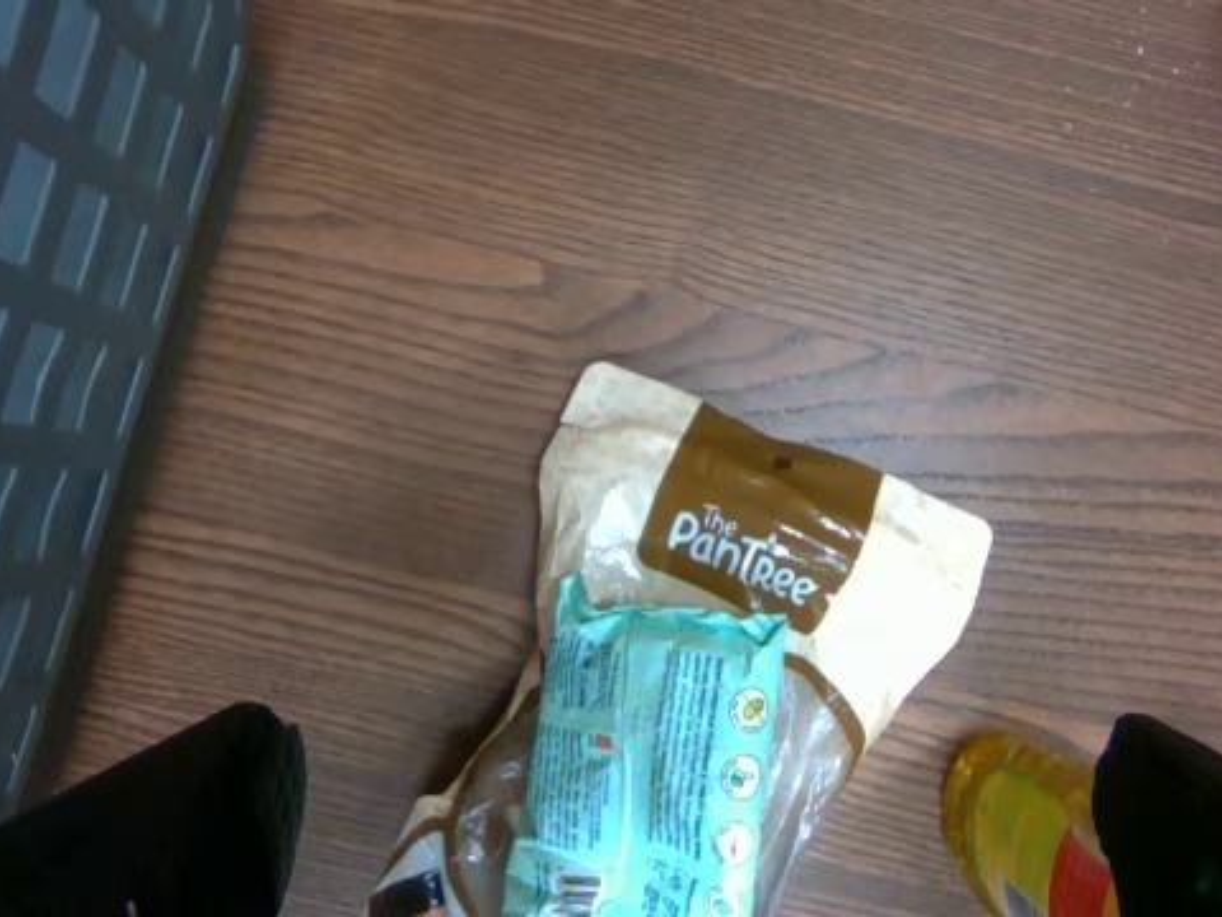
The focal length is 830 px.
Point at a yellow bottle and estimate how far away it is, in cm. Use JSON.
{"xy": [1019, 824], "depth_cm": 25.4}
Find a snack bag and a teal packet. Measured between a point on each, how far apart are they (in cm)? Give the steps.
Snack bag: pixel (709, 518), depth ≈ 27.1 cm
Teal packet: pixel (650, 780), depth ≈ 24.2 cm
Offset across the image ≈ 7.7 cm
Depth offset = 27.1 − 24.2 = 2.9 cm
Distance = √(offset across the image² + depth offset²) = √(7.7² + 2.9²) = 8.2 cm
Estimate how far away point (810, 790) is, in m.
0.264
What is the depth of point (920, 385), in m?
0.316
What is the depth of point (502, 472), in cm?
30.3
